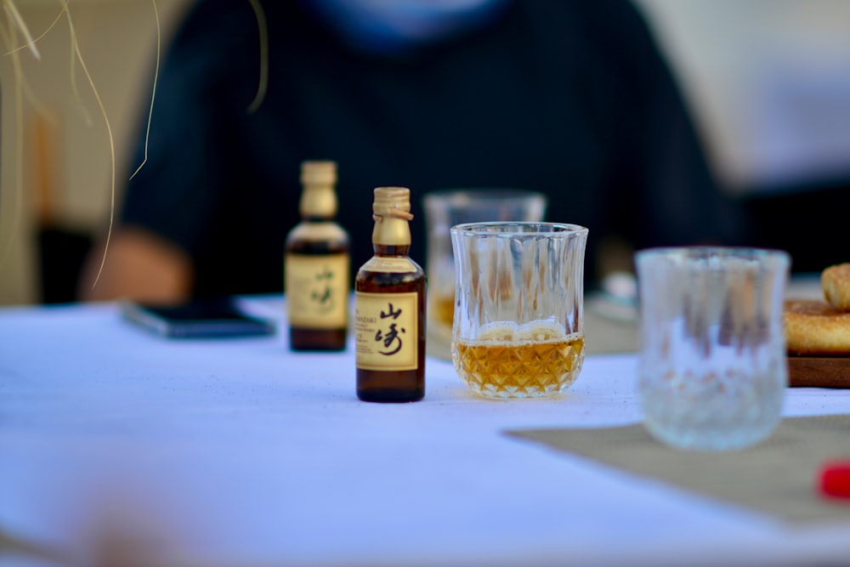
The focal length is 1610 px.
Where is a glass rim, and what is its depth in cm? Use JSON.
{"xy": [714, 253], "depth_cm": 80.3}
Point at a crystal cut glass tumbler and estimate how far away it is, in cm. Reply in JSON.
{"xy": [711, 345], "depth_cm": 74.9}
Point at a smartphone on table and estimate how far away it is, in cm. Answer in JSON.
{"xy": [197, 319], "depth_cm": 109.1}
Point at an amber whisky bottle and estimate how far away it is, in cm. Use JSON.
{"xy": [390, 308], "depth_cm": 84.1}
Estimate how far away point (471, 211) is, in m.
1.08
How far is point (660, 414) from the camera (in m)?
0.75
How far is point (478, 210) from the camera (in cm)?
107.9
